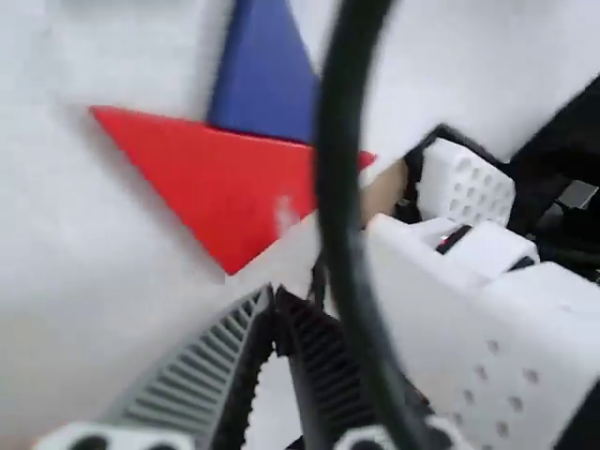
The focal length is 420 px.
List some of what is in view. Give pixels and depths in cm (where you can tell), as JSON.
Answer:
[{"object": "dark blue triangle", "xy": [267, 76], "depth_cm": 12.2}, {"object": "red triangle", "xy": [226, 192], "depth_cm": 12.9}, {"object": "black cable", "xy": [342, 187]}]

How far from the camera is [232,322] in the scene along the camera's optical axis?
105 mm

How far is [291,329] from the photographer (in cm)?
10.4

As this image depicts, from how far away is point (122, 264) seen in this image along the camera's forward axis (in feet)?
0.44

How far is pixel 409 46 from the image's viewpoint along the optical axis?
0.485ft

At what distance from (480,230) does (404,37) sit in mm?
71

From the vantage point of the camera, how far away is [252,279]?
0.16 meters

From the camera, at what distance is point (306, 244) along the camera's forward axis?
16.2 centimetres

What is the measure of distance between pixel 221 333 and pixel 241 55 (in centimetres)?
7.3

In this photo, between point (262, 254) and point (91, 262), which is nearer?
point (91, 262)

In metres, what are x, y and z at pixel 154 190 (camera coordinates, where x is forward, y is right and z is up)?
(0.129, -0.044, 0.010)

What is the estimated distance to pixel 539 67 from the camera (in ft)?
0.57

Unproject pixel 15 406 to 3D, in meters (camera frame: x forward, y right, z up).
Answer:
(0.134, -0.090, -0.058)

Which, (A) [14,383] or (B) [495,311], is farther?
(A) [14,383]

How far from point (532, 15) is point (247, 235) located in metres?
0.14

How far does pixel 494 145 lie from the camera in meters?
0.18

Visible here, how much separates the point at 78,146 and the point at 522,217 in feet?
0.64

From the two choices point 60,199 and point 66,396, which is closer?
point 60,199
